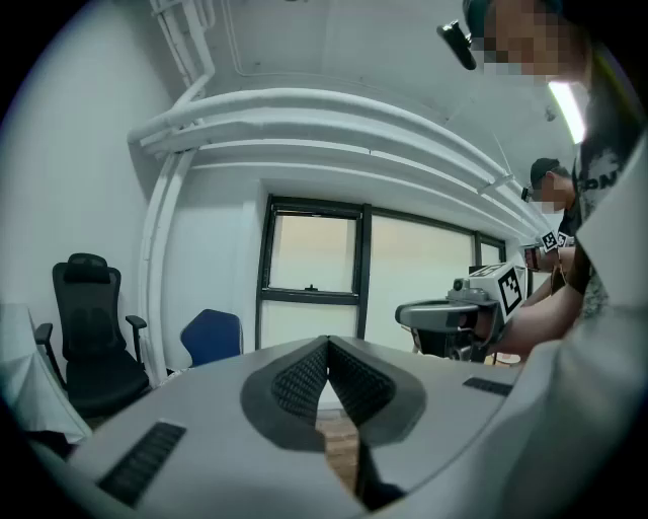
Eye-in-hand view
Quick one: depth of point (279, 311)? 1.307 metres.
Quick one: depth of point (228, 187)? 1.039 metres.
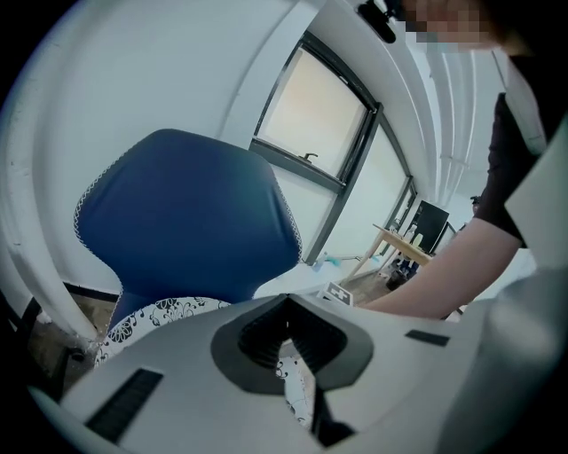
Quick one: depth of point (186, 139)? 0.199 metres.
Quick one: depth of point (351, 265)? 1.802 metres.
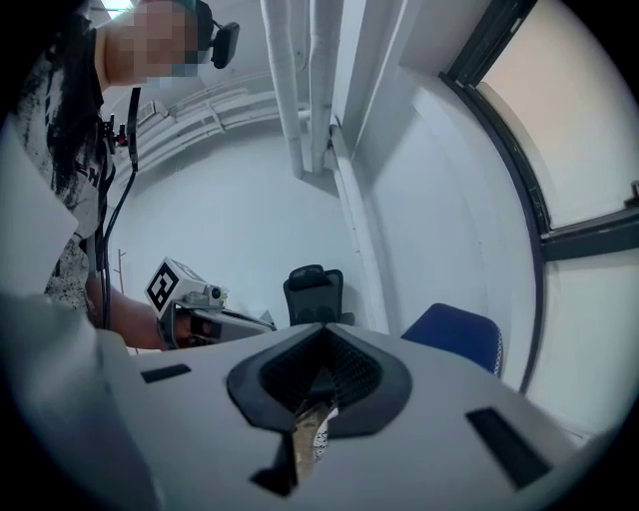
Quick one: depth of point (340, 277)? 1.158 metres.
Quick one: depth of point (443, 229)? 0.510 metres.
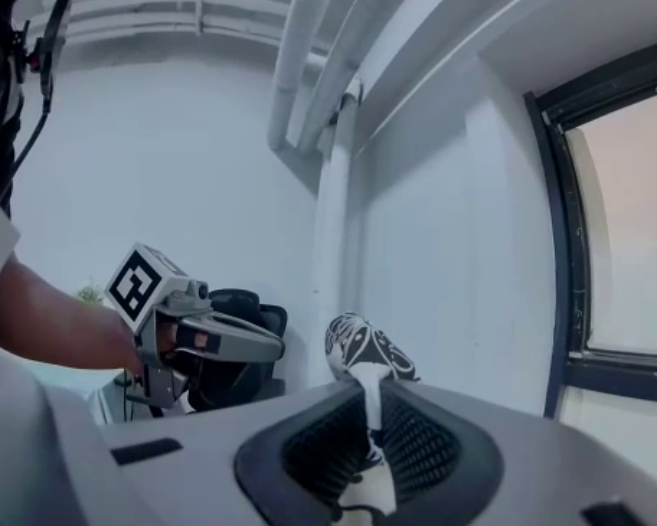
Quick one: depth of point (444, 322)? 0.512 metres.
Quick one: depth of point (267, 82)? 1.391 metres.
